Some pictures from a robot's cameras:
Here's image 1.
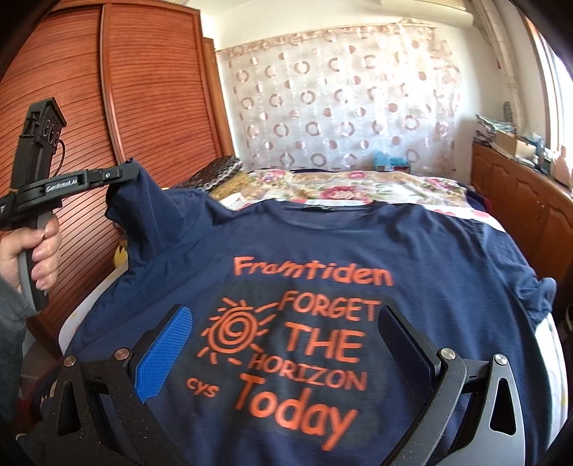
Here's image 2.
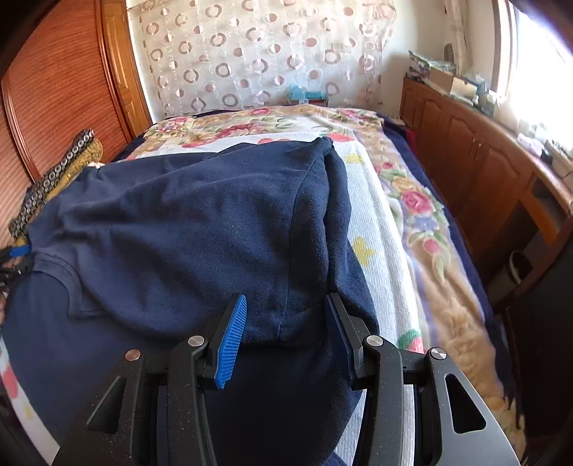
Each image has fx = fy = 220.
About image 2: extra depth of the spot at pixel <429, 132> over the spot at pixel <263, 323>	0.990 metres.
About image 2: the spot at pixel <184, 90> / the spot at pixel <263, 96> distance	0.736 metres.
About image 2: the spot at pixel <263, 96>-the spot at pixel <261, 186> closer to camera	The spot at pixel <261, 186>.
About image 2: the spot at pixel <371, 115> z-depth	1.026 metres.
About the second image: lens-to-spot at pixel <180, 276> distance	0.125 metres.
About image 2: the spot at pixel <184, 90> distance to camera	1.470 metres.
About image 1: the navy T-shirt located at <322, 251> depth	0.284 metres.
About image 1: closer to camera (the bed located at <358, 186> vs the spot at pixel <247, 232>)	The spot at pixel <247, 232>.
